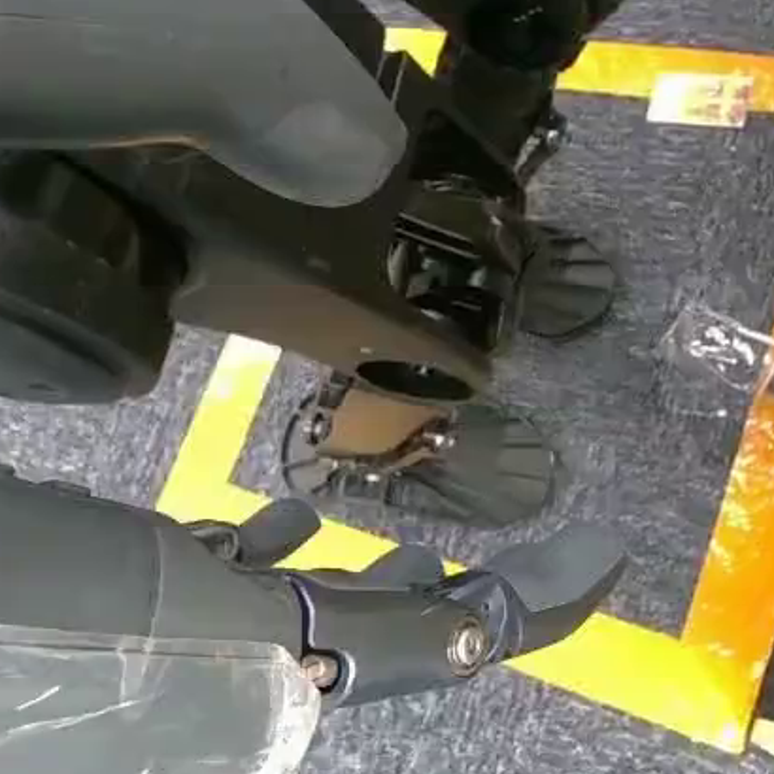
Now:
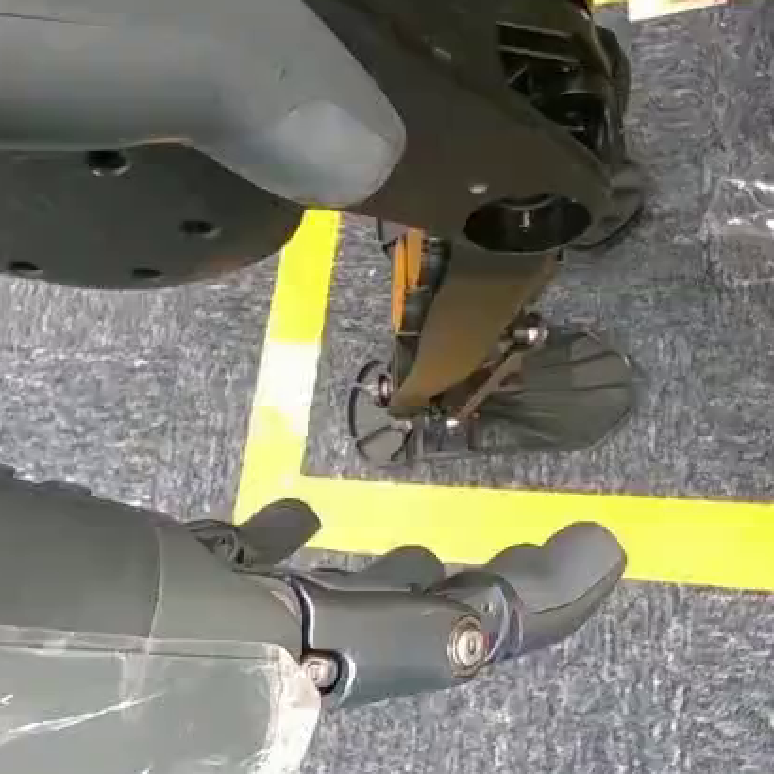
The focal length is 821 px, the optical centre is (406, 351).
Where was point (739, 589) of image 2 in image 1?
[598, 702]
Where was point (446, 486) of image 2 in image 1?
[358, 529]
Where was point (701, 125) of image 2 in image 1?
[686, 242]
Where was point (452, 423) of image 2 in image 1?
[373, 478]
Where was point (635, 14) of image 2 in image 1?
[654, 115]
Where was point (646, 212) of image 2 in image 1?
[611, 315]
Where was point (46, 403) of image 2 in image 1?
hidden
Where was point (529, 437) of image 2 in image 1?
[444, 506]
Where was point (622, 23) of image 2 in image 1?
[637, 122]
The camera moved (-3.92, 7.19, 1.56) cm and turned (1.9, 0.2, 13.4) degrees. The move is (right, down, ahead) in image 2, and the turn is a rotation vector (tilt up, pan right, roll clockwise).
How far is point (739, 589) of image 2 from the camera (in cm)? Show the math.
Same point in image 1: (598, 702)
Lens distortion: small
With the camera's turn undone = (598, 702) rotated by (-1.9, -0.2, -13.4) degrees = (678, 679)
Shift in y = 679 - 589 = 90 px
Pixels from centre = 679 - 351 = 328 px
Depth = (focal length * move down - pixels from centre * move ahead) / shift = (821 * 7.19 - 328 * 1.56) / 90 = (5902.99 - 511.68) / 90 = 5391.31 / 90 = 59.9 cm
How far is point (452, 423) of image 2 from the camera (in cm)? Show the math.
Same point in image 1: (373, 478)
Lens distortion: small
With the camera's turn undone = (373, 478) rotated by (-1.9, -0.2, -13.4) degrees = (404, 510)
Shift in y = 510 - 423 = 87 px
Pixels from centre = 510 - 351 = 159 px
Depth = (focal length * move down - pixels from centre * move ahead) / shift = (821 * 7.19 - 159 * 1.56) / 87 = (5902.99 - 248.04) / 87 = 5654.95 / 87 = 65.0 cm
